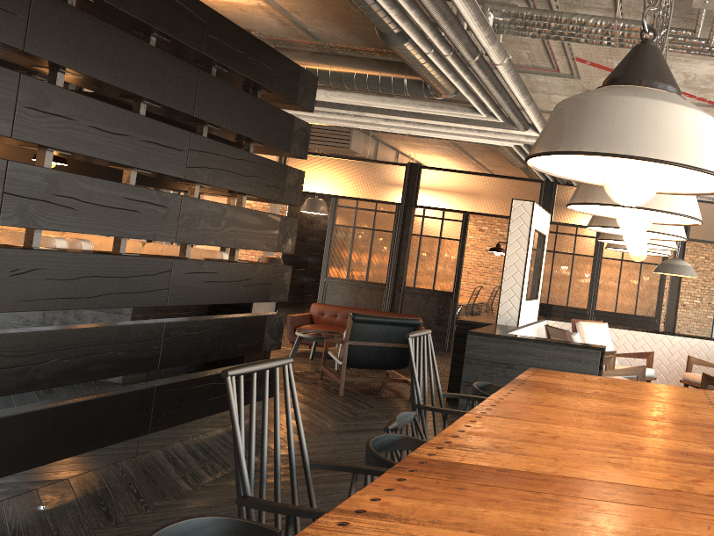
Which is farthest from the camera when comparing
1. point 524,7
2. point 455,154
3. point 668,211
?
point 455,154

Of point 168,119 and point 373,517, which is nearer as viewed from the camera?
point 373,517

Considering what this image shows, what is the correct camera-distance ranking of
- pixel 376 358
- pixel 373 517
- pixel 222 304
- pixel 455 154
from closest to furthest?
1. pixel 373 517
2. pixel 222 304
3. pixel 376 358
4. pixel 455 154

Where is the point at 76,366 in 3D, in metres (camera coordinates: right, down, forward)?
(-1.34, 0.51, 4.49)

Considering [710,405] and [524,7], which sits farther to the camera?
[524,7]

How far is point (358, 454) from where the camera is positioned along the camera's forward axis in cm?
532

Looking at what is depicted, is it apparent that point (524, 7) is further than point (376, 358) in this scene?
No

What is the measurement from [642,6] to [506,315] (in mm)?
3790

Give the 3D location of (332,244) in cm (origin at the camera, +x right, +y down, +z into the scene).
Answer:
(-34, -37, 1248)

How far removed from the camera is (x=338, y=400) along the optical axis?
7.24 m

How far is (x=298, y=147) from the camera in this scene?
20.7ft

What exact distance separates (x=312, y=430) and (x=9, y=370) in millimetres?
2345

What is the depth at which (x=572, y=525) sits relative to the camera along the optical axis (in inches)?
66.1

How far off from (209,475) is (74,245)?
1.49 metres

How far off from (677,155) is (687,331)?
14.2 metres

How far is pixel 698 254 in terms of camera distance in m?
13.7

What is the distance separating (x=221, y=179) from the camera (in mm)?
5419

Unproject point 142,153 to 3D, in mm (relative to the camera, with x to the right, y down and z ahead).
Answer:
(-1102, -632, 4702)

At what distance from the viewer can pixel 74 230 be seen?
14.2 feet

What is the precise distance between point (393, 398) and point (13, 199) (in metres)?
4.23

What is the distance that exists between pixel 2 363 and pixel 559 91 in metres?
4.66

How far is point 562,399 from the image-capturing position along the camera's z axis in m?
3.42

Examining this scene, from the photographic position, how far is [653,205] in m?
1.61
